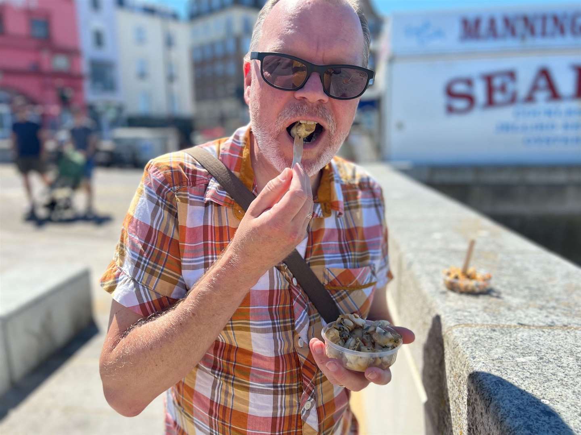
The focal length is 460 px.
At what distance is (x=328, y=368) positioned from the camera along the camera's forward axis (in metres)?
1.12

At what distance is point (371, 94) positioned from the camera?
1227 cm

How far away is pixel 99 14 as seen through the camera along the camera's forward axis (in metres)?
33.6

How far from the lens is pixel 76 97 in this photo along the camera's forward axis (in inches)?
1196

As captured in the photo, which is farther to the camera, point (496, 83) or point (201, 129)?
point (201, 129)

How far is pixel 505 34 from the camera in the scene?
31.6ft

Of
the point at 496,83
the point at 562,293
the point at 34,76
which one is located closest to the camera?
the point at 562,293

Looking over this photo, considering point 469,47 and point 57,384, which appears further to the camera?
point 469,47

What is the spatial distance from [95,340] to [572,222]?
8.71m

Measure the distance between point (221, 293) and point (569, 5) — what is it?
442 inches

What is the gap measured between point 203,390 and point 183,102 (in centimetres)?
5066

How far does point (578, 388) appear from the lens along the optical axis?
3.52 ft

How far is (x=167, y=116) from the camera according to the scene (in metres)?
43.7

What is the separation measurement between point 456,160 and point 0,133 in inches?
889

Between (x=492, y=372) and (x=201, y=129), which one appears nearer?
(x=492, y=372)

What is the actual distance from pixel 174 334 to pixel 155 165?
1.55 ft

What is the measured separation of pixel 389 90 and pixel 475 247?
26.6ft

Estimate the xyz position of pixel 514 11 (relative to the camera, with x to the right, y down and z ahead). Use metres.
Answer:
(4.65, -4.29, 9.59)

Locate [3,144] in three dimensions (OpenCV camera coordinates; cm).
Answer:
(-1118, -284, 1805)

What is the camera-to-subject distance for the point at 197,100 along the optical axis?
2060 inches

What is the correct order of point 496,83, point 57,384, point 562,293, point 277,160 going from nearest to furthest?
point 277,160
point 562,293
point 57,384
point 496,83

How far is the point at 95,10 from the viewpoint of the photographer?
109 ft

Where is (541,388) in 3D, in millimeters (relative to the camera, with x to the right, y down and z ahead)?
(582, 397, 1073)
